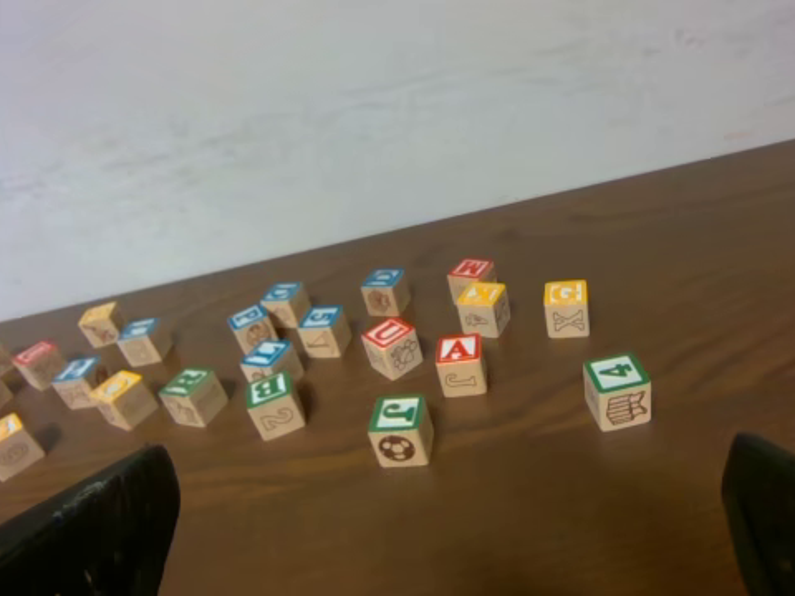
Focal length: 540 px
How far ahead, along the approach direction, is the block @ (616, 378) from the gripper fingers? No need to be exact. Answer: Approximately 7 in.
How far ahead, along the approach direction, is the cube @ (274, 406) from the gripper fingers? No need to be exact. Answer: Approximately 9 in.
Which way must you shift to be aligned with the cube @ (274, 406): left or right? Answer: Left.
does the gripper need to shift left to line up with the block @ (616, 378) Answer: No.
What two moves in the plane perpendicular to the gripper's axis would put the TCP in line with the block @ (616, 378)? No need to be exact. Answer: Right by 4 in and down by 4 in.
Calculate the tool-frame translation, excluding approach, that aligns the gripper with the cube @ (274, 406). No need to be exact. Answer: Left by 4 in and down by 6 in.
